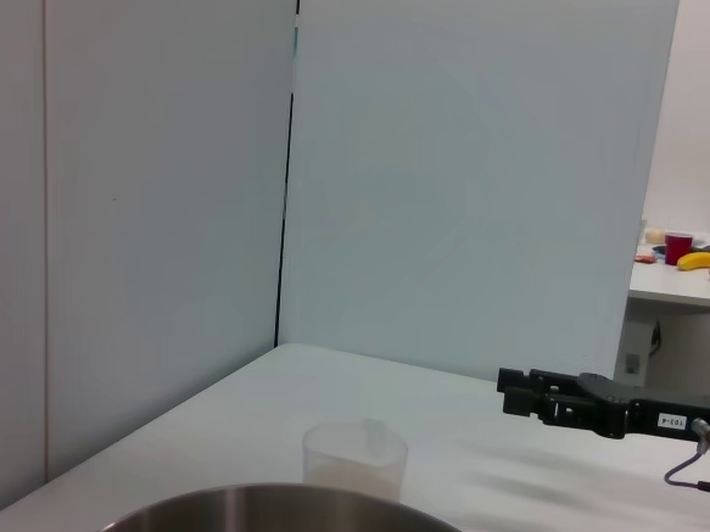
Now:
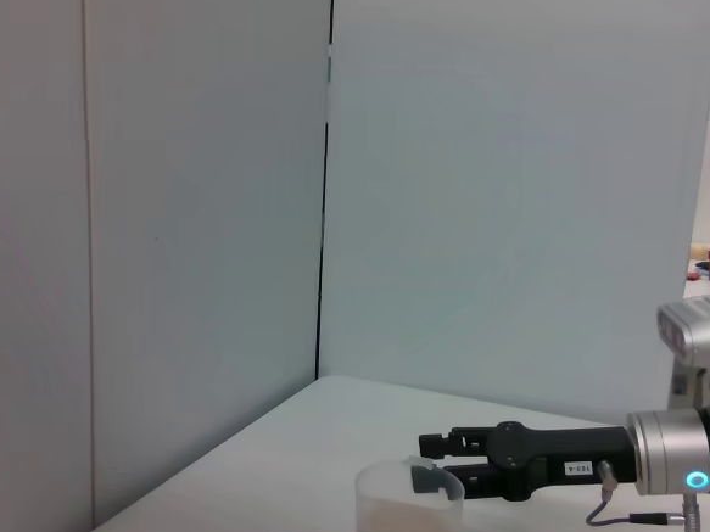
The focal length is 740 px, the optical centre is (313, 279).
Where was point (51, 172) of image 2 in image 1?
[6, 127]
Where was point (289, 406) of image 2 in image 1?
[246, 372]
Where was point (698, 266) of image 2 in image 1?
[655, 249]
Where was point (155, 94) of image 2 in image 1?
[115, 54]
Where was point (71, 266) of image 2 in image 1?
[25, 222]
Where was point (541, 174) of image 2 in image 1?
[499, 151]
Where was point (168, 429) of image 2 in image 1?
[124, 389]
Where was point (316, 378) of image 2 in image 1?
[274, 345]
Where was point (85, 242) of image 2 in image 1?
[41, 200]
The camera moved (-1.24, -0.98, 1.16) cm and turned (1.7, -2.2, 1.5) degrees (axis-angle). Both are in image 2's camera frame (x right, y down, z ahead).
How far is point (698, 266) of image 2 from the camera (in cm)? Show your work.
In image 1: (655, 249)
Lens distortion: small
With the camera's turn undone = (655, 249) rotated by (-1.7, 2.2, -1.5) degrees = (689, 261)
Parallax in x = 689 − 698 = -9 px, too small to triangulate
Depth by eye ≈ 203.2 cm
